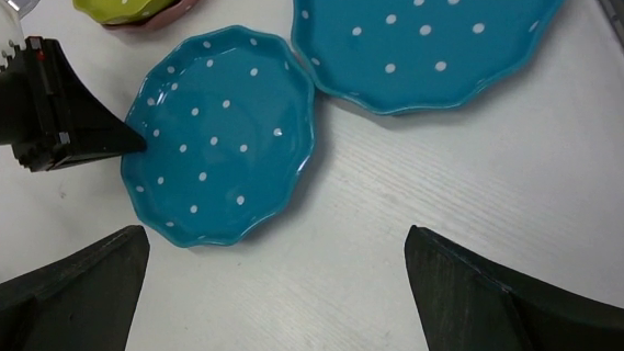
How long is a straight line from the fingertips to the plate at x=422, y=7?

0.259 m

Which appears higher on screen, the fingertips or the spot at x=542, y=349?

the fingertips

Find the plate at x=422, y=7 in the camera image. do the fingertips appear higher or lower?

lower

